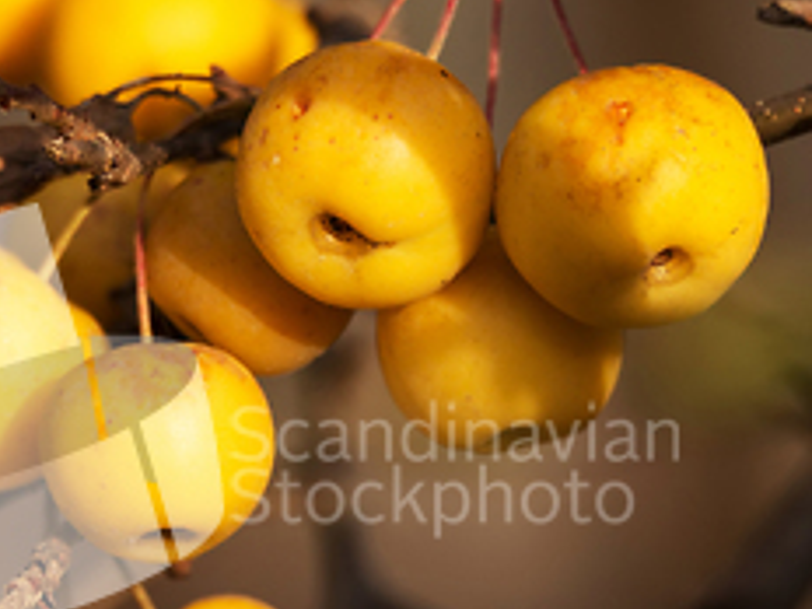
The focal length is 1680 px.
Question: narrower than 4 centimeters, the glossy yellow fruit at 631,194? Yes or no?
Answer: yes

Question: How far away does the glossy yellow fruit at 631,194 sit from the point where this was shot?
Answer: 14.4 centimeters

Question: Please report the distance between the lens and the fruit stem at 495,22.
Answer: 16.7 centimeters

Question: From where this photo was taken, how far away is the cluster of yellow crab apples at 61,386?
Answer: 15.7 centimeters

